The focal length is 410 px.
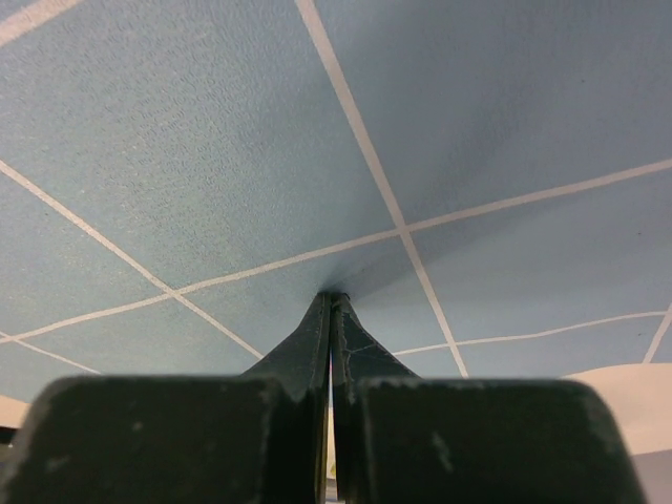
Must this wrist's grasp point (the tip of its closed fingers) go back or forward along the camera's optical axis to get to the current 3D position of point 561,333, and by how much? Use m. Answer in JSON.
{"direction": "forward", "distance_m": 0.024}

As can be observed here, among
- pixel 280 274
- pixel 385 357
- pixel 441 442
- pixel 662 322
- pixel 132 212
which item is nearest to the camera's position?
pixel 441 442

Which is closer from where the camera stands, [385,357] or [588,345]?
[385,357]

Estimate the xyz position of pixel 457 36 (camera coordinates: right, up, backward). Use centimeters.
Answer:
(2.3, 4.2, -7.8)

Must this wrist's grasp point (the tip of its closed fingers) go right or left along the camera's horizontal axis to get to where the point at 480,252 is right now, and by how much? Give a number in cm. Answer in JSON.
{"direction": "right", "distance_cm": 4.8}

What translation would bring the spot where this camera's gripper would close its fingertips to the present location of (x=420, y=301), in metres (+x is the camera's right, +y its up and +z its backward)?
(0.033, -0.001, -0.002)

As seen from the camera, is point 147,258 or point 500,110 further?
point 147,258

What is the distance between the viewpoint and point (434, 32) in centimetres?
7.7

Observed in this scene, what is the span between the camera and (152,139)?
95 mm

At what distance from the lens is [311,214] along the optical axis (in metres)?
0.115

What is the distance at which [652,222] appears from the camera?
0.119 m

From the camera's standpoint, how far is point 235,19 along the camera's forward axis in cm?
7.5

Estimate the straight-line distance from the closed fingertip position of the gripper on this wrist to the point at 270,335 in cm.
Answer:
3.7

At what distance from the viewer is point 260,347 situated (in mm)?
178

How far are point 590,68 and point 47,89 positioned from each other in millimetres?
113

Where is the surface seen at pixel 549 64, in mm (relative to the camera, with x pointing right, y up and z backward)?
(43, 38, -82)

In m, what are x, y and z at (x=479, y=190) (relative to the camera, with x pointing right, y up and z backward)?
(0.038, 0.017, -0.109)

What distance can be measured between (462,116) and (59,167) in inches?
3.85

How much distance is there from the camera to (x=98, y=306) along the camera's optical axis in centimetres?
15.1

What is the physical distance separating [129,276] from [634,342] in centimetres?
21.1

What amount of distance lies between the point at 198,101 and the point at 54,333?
0.135 metres

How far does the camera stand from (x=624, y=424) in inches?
11.29

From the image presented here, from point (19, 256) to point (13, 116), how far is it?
57 mm

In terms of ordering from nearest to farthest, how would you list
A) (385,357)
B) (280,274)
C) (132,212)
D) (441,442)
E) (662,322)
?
(441,442), (385,357), (132,212), (280,274), (662,322)

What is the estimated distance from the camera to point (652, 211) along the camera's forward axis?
0.380 ft

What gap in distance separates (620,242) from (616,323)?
0.060m

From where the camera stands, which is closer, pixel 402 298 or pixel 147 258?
pixel 147 258
